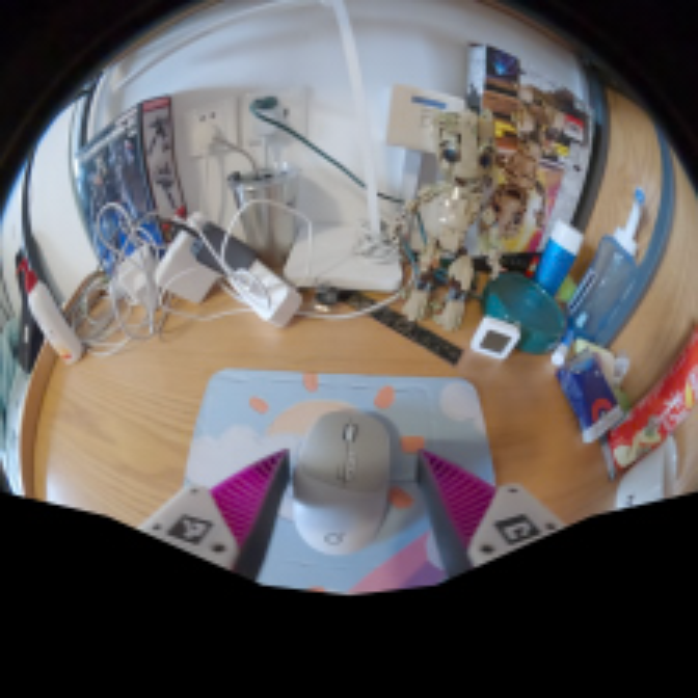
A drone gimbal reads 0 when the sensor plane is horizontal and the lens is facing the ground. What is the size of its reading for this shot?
37 degrees
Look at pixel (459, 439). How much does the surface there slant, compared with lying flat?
2 degrees
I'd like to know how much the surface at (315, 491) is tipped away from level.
19 degrees
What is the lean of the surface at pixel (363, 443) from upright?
73 degrees
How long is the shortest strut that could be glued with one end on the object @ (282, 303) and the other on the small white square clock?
187 mm
